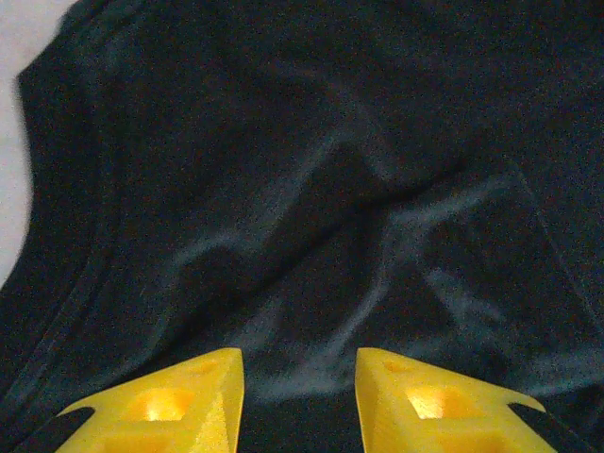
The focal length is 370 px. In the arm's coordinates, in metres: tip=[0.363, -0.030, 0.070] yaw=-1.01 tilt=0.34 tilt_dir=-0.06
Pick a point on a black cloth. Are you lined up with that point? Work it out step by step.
Black cloth: at (296, 183)
Spot straight below the gripper: (275, 307)
Error right in the image ≈ 0.009 m
Error up in the image ≈ 0.044 m
Image right, in the arm's axes = (cos(yaw), sin(yaw)) = (cos(-1.01), sin(-1.01)) = (0.532, -0.847)
Image up, in the arm's axes = (-sin(yaw), cos(yaw)) = (0.847, 0.532)
Move = error right × image right + error up × image up = 0.009 × (0.532, -0.847) + 0.044 × (0.847, 0.532) = (0.042, 0.016) m
Target = tip + move = (0.363, -0.030) + (0.042, 0.016) = (0.405, -0.014) m
Length of the move = √(0.042² + 0.016²) = 0.045 m
Lined up (within 0.02 m)? 0.045 ≥ 0.02, so no
